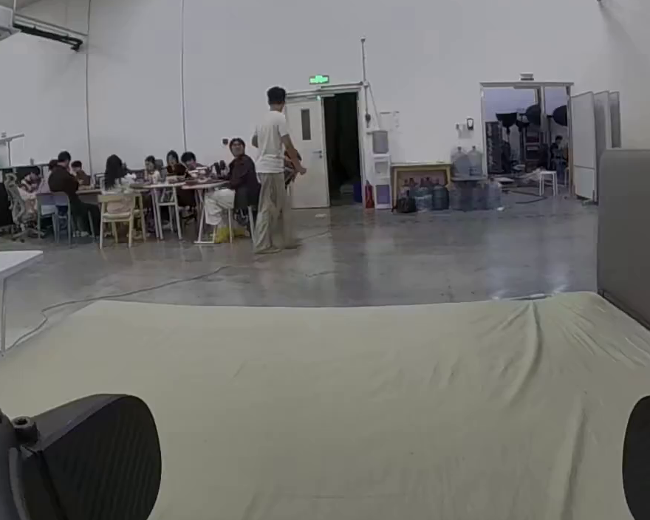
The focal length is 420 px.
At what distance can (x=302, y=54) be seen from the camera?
21.802 feet

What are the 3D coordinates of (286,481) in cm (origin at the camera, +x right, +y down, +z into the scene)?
(-7.8, 38.6, 67.8)

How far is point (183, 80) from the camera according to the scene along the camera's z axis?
280.11 inches

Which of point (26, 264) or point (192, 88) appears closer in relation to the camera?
point (26, 264)

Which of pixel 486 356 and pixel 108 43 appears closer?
pixel 486 356

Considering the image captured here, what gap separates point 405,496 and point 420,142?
667.5cm

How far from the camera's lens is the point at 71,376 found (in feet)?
3.427

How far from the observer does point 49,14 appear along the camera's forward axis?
7275 millimetres

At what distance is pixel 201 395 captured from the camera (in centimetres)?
96.7

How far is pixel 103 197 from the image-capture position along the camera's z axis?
196.92 inches

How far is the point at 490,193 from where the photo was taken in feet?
19.588

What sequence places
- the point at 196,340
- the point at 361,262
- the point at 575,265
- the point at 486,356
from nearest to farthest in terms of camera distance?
the point at 486,356, the point at 196,340, the point at 575,265, the point at 361,262

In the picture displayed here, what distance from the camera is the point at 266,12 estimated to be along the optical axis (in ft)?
21.472

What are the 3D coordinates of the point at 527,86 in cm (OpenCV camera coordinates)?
(339.1, -290.8, 608.9)

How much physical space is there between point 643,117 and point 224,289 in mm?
7385

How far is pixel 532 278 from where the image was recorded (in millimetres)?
3034

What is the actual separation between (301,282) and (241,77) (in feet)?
16.372

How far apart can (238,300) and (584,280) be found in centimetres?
264.6

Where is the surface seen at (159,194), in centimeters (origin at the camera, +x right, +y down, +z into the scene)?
(-231.8, -83.6, 553.9)

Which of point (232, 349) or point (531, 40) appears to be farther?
point (531, 40)

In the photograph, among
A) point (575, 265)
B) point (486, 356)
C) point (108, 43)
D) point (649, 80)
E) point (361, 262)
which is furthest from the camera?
point (108, 43)

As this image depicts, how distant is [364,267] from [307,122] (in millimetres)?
4103

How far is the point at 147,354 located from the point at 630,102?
802.3 centimetres
